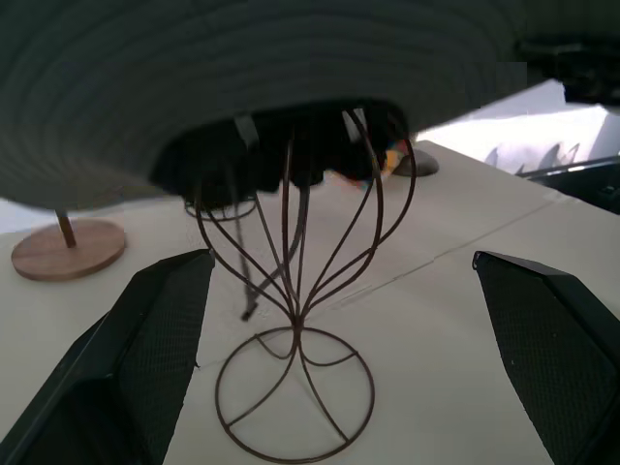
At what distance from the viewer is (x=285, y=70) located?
13.5 centimetres

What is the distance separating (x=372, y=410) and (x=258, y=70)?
306 millimetres

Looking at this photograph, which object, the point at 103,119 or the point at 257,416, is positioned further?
the point at 257,416

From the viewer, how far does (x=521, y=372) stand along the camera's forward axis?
0.083 m

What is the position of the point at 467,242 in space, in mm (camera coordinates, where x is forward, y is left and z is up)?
(581, -238, -12)

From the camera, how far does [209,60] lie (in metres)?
0.130

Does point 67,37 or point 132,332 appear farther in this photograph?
point 67,37

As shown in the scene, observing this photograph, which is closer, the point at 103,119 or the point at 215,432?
the point at 103,119

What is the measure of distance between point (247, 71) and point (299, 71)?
0.019 meters

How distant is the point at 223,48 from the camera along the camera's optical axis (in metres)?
0.126

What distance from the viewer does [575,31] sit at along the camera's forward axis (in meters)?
0.112

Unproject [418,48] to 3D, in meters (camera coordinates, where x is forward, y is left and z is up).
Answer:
(0.136, -0.038, 0.067)

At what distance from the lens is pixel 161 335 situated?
0.231 ft

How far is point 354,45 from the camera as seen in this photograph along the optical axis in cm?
13.0

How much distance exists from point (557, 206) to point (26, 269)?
0.875 m

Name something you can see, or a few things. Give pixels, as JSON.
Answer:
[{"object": "hat stand", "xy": [295, 292]}, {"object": "cap", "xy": [195, 87]}]

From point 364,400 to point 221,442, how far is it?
130 mm

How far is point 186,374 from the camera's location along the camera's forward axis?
8.2cm
